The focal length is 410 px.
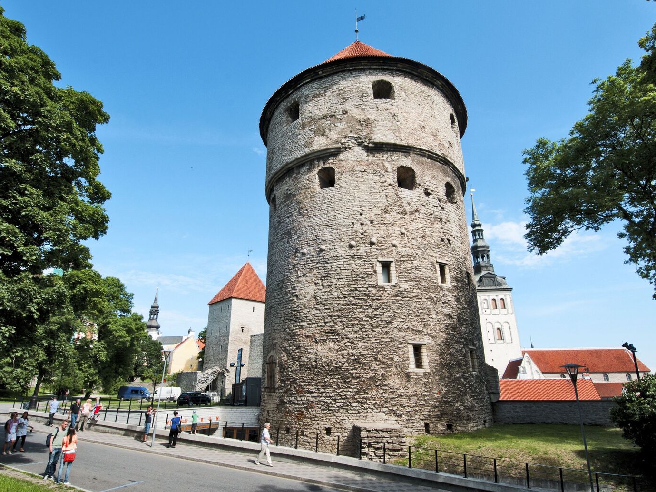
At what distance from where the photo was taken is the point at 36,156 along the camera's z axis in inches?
318

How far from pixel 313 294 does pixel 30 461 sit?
27.5ft

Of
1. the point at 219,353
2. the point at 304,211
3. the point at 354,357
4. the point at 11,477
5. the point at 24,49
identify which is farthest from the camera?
the point at 219,353

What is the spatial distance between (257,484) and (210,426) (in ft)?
32.6

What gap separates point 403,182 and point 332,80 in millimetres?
4711

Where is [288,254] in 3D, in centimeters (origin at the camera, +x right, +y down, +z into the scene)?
(-140, 29, 1447)

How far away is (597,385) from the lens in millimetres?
38240

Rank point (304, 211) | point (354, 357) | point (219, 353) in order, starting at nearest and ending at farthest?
point (354, 357) → point (304, 211) → point (219, 353)

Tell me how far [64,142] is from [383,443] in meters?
10.4

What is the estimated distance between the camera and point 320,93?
605 inches

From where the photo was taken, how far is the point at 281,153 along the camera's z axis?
15.9 meters

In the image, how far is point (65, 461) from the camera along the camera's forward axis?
7367mm

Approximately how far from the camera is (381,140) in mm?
14360

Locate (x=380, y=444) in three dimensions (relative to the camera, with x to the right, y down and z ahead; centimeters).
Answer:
(135, 513, 1058)

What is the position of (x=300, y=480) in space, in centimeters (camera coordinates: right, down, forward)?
(-58, 492, 849)

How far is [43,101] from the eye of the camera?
27.1ft

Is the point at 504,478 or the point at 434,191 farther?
the point at 434,191

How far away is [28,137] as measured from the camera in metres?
8.20

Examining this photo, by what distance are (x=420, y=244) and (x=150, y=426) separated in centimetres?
1083

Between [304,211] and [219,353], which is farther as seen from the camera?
[219,353]

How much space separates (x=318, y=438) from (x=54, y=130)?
10.5m

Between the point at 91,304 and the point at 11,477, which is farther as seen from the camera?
the point at 91,304

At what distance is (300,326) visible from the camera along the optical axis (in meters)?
13.3
